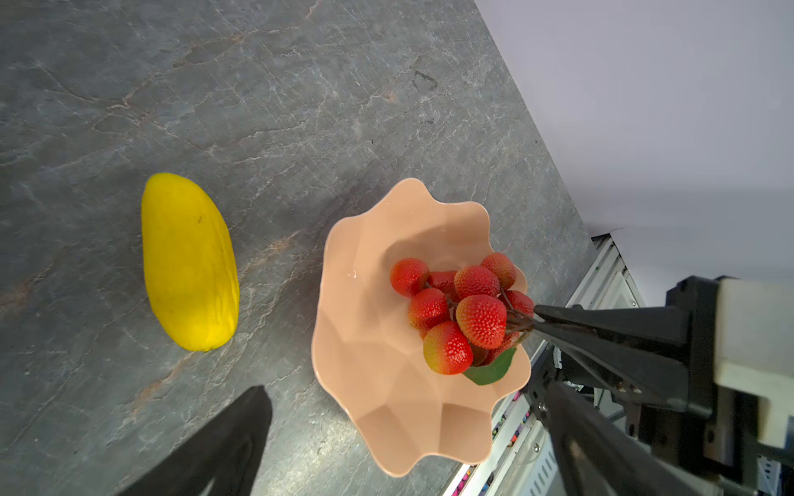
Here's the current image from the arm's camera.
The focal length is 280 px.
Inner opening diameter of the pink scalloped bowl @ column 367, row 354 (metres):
0.233 m
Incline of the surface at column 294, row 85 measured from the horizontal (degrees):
0°
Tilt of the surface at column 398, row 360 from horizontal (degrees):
17°
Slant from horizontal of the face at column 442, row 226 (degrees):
51°
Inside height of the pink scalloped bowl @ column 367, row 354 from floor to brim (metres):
0.061 m
